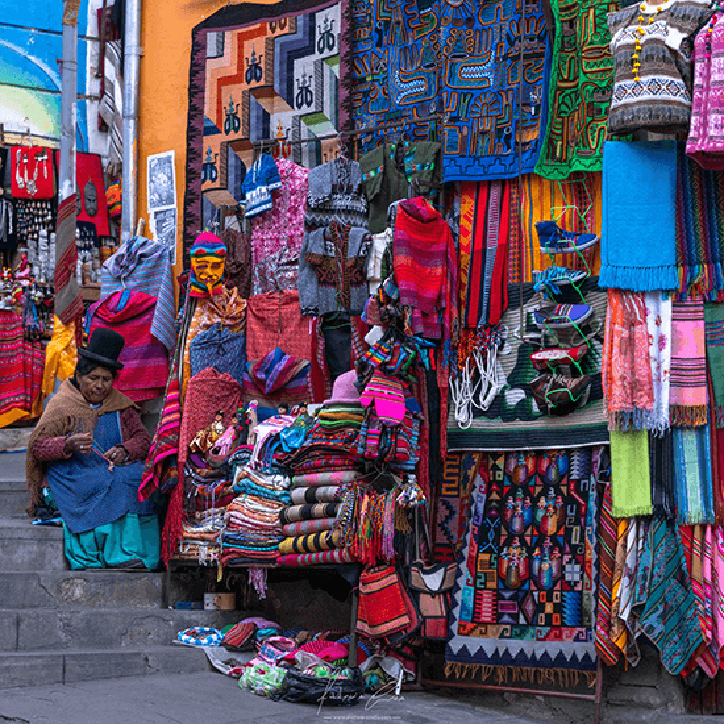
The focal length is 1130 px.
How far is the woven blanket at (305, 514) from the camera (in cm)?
670.7
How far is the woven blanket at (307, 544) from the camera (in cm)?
658.6
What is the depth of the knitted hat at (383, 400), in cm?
652.7
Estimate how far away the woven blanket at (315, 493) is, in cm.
674.6
